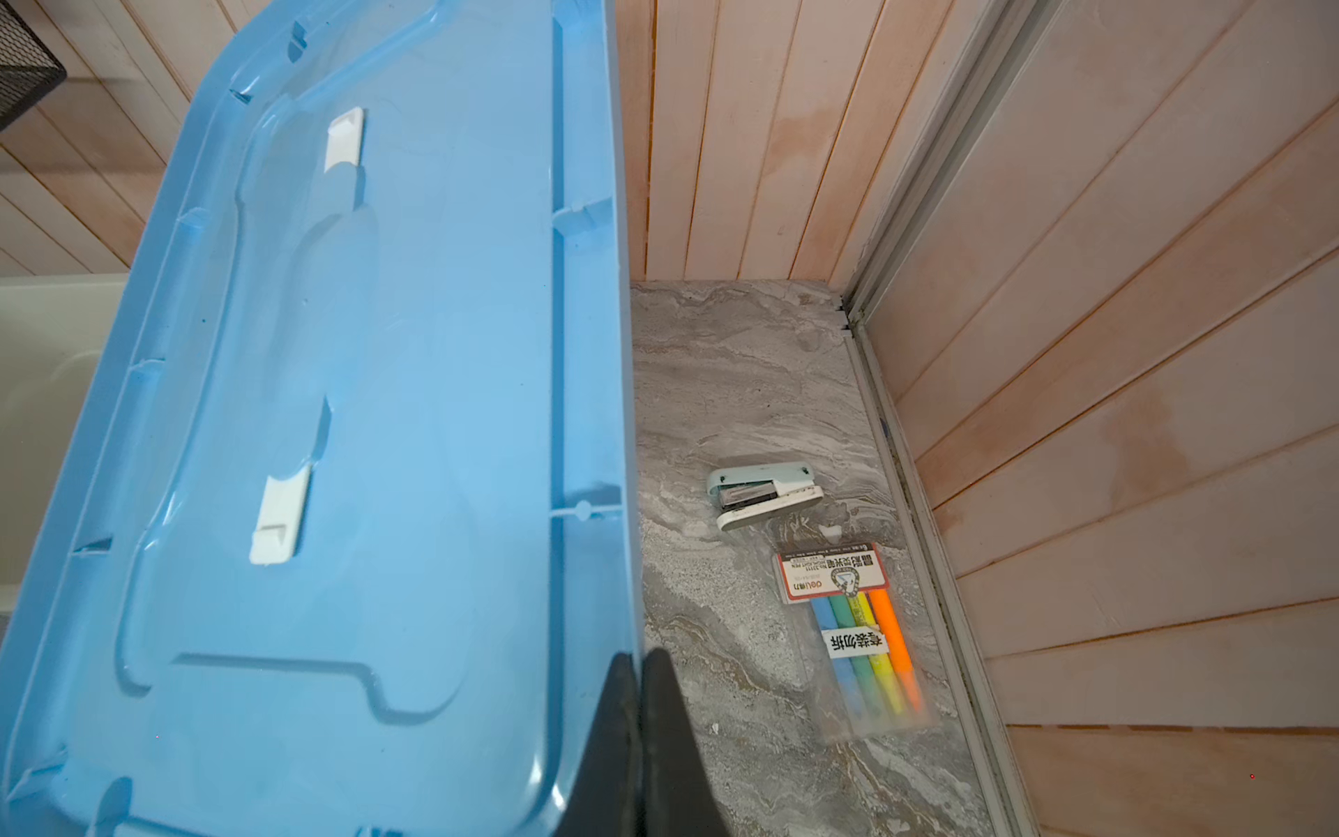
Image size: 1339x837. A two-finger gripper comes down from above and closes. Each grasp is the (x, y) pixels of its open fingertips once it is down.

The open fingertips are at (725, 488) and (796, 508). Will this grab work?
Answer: No

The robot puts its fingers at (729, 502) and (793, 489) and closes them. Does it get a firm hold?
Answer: No

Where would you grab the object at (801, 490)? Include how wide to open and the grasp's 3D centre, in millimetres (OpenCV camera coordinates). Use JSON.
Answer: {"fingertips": [[749, 463], [774, 530]], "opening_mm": 67, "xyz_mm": [122, 78, 457]}

